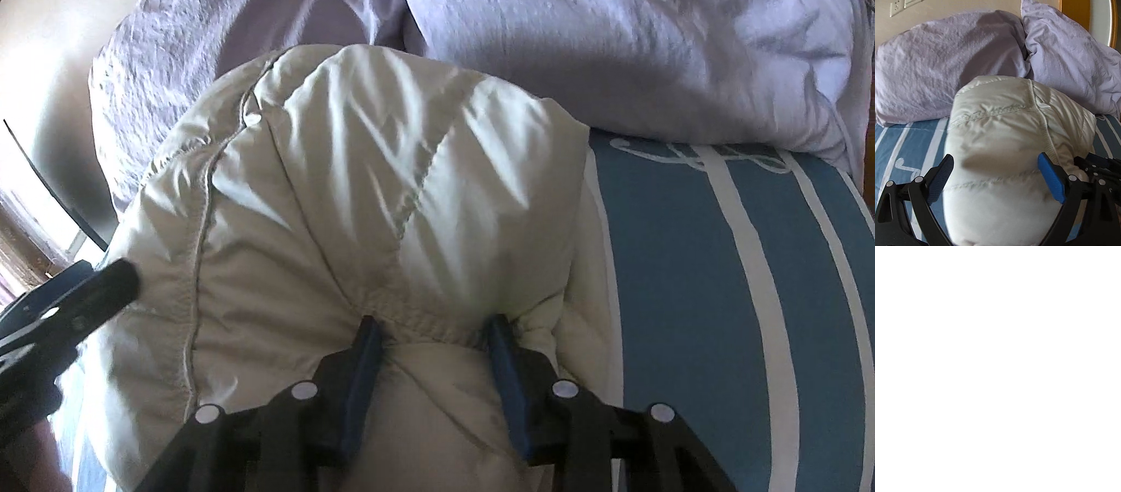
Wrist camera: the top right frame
Query: Measure how far the spot at (995, 25) and the puffy off-white quilted jacket at (996, 123) are from each other. Give it in m. Answer in JSON.
Result: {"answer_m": 0.28}
Query: What distance separates the puffy off-white quilted jacket at (996, 123) from the camera (m)? Answer in JSON.
Result: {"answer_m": 0.14}
Query: please estimate depth for the spot at (1024, 159)
Give it in m. Answer in JSON.
Result: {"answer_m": 0.12}
Query: Distance of the spot at (995, 25) from the lens (m)? Answer in JSON.
Result: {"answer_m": 0.23}
Query: camera to the spot at (910, 50) distance pls
Give it in m. Answer in JSON.
Result: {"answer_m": 0.20}
Query: Depth reading at the spot at (1027, 77) (m)? Answer in JSON.
Result: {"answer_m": 0.33}
